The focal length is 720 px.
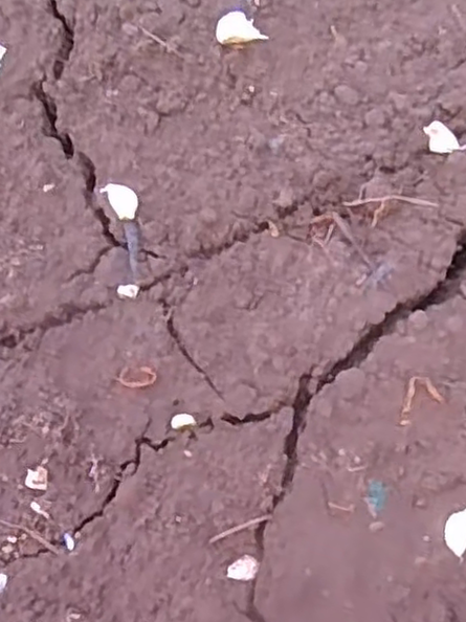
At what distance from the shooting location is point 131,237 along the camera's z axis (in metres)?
0.587

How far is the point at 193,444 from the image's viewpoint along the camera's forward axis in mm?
533

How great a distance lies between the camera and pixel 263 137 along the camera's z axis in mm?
612

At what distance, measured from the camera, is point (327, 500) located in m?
0.514

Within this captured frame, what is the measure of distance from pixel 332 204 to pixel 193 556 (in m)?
0.292

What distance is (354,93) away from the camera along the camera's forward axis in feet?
2.043

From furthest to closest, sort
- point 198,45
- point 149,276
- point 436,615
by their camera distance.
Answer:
1. point 198,45
2. point 149,276
3. point 436,615

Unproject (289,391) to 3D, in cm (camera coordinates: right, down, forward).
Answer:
(4.3, 6.0, 53.8)

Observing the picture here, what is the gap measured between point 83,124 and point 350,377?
0.312 meters

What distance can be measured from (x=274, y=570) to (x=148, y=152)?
0.350 metres

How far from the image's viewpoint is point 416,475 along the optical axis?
0.521 m

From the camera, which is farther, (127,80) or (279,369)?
(127,80)

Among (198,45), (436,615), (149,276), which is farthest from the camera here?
(198,45)

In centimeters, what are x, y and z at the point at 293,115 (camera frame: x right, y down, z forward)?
(5.2, -16.7, 61.8)

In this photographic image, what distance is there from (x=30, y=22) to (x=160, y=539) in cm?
46.1

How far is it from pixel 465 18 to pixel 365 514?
17.54 inches

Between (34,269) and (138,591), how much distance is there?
0.859 ft

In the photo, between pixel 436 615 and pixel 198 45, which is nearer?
pixel 436 615

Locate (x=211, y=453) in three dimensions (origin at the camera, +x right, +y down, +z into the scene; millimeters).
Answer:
(-16, 106, 528)

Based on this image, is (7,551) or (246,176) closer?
(7,551)

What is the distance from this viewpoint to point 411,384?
53.9 centimetres

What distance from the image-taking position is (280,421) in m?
0.530

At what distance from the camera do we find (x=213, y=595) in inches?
19.71
